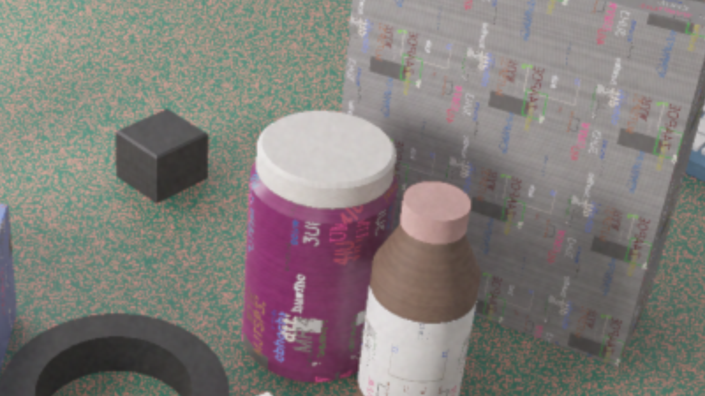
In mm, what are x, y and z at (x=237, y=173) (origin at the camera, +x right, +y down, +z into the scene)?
(-73, -16, 817)

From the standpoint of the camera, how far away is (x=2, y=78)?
2.909 feet

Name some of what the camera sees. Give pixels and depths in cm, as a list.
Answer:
- jar (314,242): 60.8 cm
- bottle (422,308): 59.4 cm

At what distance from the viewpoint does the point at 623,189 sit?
25.37 inches

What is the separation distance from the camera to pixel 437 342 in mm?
607

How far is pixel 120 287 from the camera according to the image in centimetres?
71.5

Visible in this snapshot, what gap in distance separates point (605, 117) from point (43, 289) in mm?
314

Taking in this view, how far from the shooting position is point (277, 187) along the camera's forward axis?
604 millimetres

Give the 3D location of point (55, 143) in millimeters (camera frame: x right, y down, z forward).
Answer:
(-193, -36, 826)

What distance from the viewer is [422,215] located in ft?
1.900

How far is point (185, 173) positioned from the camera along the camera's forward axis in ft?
2.584

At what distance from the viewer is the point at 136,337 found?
25.50 inches
